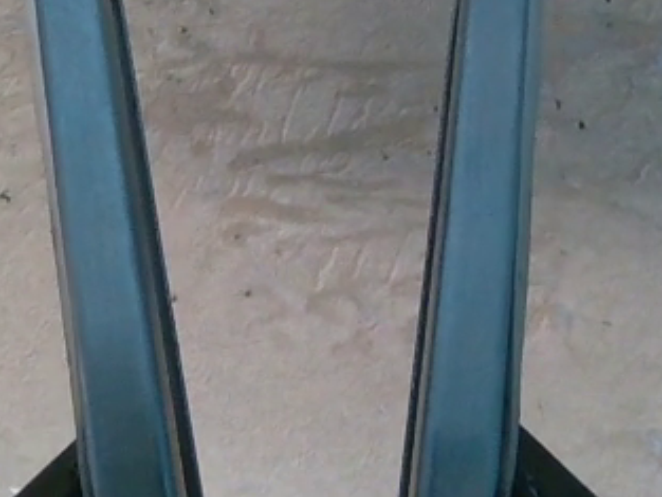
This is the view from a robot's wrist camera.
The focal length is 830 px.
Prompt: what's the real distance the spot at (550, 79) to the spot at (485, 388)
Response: Roughly 4.2 in.

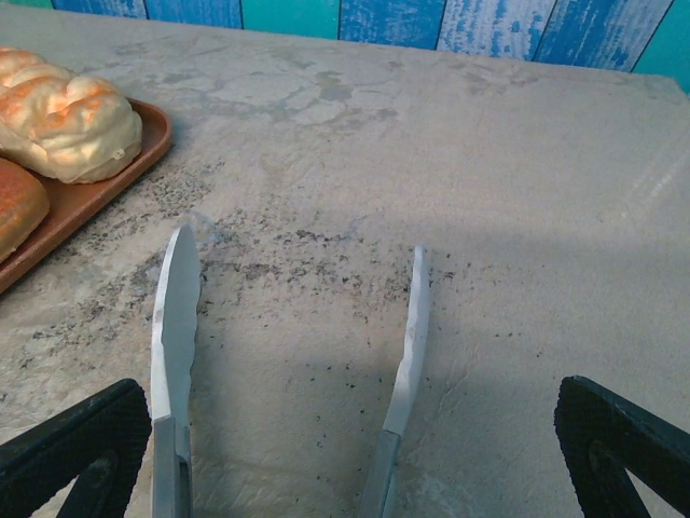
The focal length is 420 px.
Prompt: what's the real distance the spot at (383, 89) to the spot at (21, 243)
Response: Roughly 10.5 in.

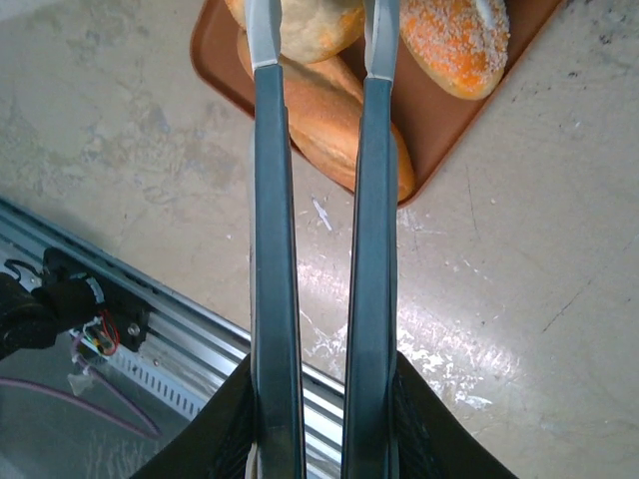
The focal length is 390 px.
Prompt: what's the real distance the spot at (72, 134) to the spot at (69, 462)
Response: Roughly 20.0 in.

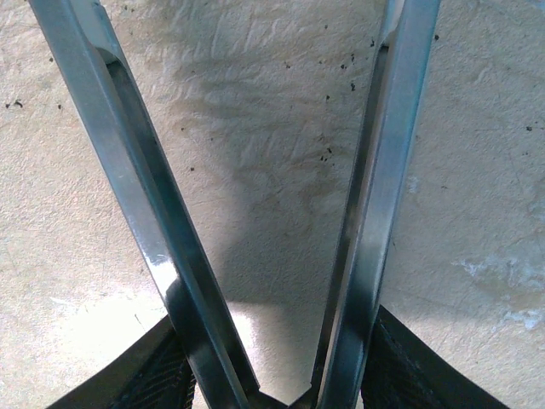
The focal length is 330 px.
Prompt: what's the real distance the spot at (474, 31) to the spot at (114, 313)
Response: Roughly 5.4 in.

